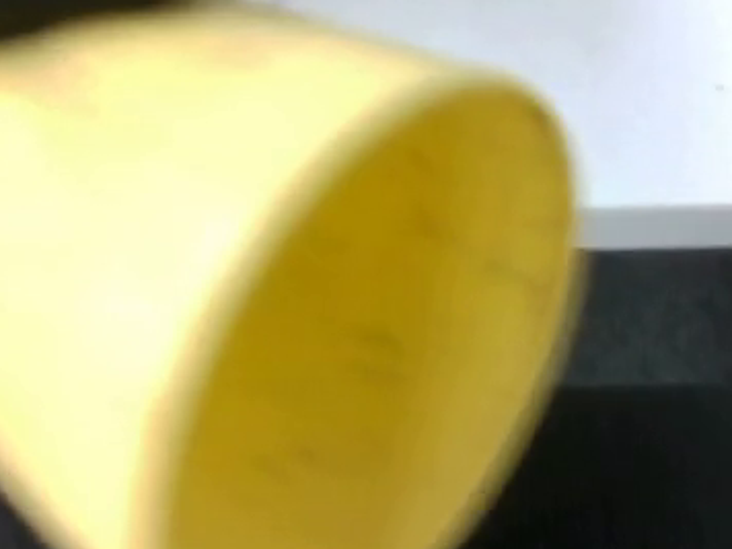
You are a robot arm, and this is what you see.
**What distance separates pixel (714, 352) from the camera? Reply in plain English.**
About 1.34 m.

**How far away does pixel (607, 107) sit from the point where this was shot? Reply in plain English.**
0.64 m.

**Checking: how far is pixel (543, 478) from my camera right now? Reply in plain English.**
Approximately 0.58 m.

